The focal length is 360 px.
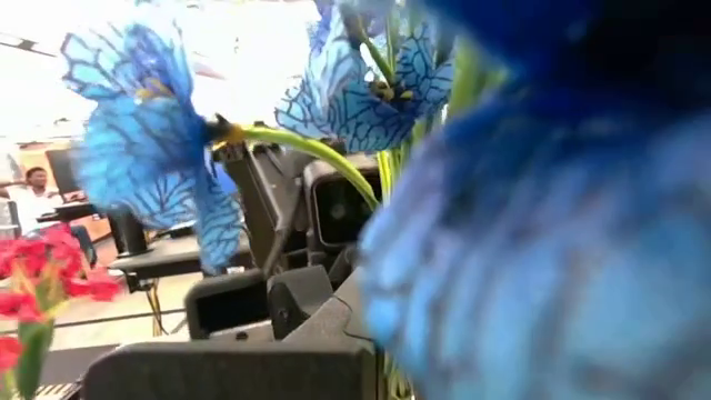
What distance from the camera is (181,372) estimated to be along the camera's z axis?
0.035 metres

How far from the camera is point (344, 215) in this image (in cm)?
20.1

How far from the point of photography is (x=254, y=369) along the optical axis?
0.115 feet

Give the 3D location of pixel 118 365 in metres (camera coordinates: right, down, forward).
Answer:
(-0.024, 0.016, 0.035)

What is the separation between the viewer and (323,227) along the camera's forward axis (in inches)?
7.92

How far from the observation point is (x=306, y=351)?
1.37 inches

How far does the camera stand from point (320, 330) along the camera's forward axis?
0.197ft

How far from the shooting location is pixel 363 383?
0.117ft

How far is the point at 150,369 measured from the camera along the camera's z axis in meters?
0.035

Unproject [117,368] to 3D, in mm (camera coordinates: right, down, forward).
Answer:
(-24, 16, 35)

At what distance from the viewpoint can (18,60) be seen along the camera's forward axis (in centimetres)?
334.1
